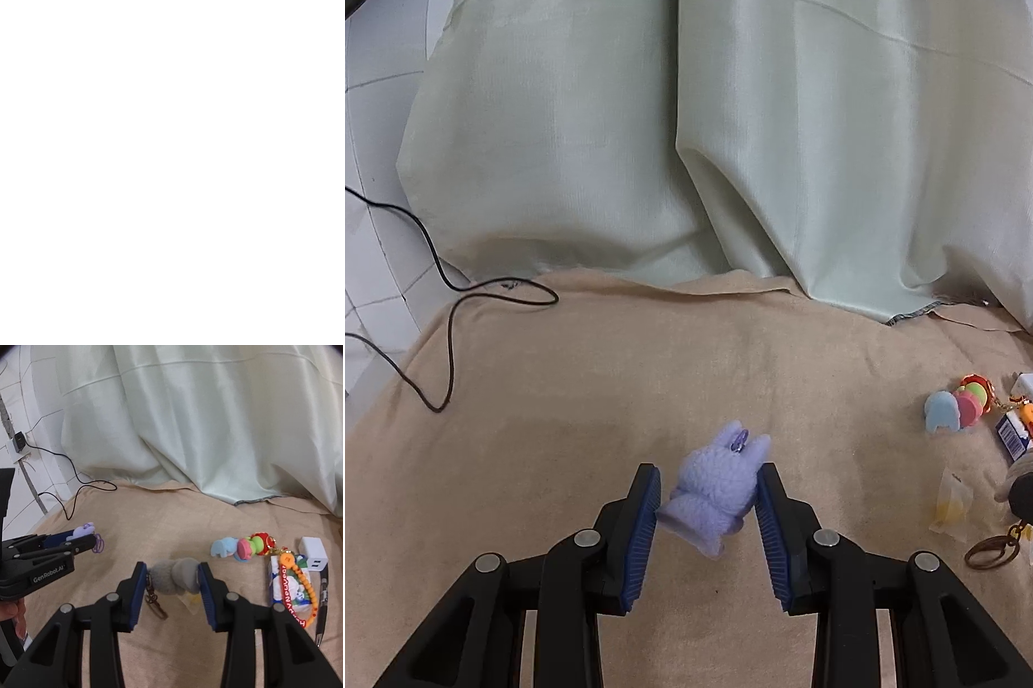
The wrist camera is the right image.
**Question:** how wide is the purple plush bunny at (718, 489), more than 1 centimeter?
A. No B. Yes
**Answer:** B

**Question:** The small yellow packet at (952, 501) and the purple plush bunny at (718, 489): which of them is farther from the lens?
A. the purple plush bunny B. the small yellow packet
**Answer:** B

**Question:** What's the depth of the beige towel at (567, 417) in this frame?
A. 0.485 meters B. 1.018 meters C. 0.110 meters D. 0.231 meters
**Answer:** D

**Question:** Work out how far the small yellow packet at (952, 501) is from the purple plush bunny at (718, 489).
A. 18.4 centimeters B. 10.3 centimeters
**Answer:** A

